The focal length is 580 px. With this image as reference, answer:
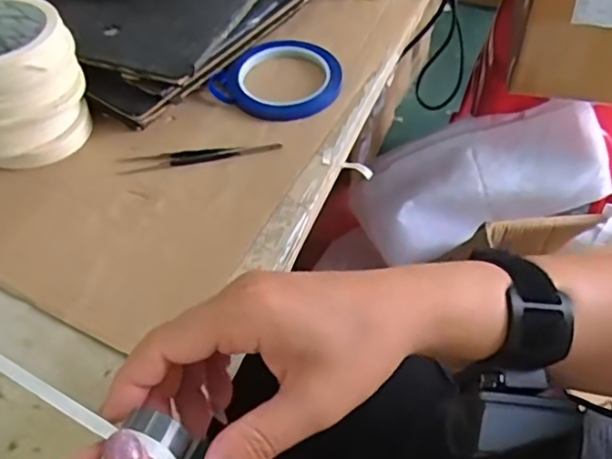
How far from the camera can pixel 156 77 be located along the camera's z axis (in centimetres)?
46.6

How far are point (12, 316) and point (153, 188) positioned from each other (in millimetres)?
133

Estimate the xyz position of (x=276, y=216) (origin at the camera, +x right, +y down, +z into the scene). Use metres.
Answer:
(-0.022, -0.010, 0.437)

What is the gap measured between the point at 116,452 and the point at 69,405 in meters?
0.046

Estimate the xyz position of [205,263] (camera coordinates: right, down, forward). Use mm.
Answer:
(-71, 24, 410)

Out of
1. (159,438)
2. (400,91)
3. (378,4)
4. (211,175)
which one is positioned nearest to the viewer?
(159,438)

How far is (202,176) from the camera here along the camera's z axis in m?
0.452

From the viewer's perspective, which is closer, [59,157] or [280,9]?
[59,157]

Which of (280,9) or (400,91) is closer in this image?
(280,9)

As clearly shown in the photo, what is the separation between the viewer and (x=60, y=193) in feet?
1.498

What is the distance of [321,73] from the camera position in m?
0.537

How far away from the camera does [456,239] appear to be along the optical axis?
1.030 meters

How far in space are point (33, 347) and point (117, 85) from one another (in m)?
0.218

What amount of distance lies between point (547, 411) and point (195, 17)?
41.5 centimetres

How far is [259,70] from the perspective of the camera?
542 millimetres

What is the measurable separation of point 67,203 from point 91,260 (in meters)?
0.063

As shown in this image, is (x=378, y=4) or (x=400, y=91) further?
(x=400, y=91)

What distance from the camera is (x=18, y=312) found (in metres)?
0.393

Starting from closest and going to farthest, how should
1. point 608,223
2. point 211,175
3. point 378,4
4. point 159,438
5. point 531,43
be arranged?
point 159,438 → point 211,175 → point 378,4 → point 531,43 → point 608,223

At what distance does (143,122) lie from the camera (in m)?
0.490

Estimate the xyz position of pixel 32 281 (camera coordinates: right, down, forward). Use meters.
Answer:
(-0.191, 0.037, 0.406)

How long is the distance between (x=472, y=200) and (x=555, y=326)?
2.429 ft

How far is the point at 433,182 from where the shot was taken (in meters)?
1.000
